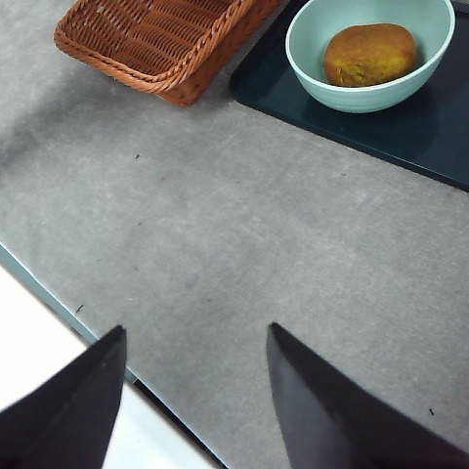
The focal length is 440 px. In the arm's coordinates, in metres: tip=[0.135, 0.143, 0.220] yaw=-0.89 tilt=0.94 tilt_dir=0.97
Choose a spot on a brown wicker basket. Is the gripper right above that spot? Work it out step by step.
Brown wicker basket: at (165, 48)
Spot straight below the gripper: (308, 423)
Offset right in the image: about -0.101 m
Offset up in the image: about 0.377 m
Image right, in the arm's axes = (cos(yaw), sin(yaw)) = (cos(-0.89), sin(-0.89)) = (0.629, -0.777)
Image up, in the arm's axes = (-sin(yaw), cos(yaw)) = (0.777, 0.629)
Move = offset right * image right + offset up * image up = -0.101 * (0.629, -0.777) + 0.377 * (0.777, 0.629) = (0.229, 0.316) m
Goal = tip + move = (0.135, 0.143) + (0.229, 0.316) = (0.364, 0.459) m
Distance to move = sqrt(0.229^2 + 0.316^2) = 0.390 m
Lined up (within 0.02 m)? 0.390 >= 0.02, so no
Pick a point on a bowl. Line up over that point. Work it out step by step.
Bowl: at (428, 20)
Spot straight below the gripper: (308, 423)
Offset right in the image: about 0.134 m
Offset up in the image: about 0.280 m
Image right, in the arm's axes = (cos(yaw), sin(yaw)) = (cos(-0.89), sin(-0.89)) = (0.629, -0.777)
Image up, in the arm's axes = (-sin(yaw), cos(yaw)) = (0.777, 0.629)
Move = offset right * image right + offset up * image up = 0.134 * (0.629, -0.777) + 0.280 * (0.777, 0.629) = (0.302, 0.072) m
Goal = tip + move = (0.135, 0.143) + (0.302, 0.072) = (0.437, 0.215) m
Distance to move = sqrt(0.302^2 + 0.072^2) = 0.310 m
Already lined up (within 0.02 m)? 0.310 >= 0.02, so no
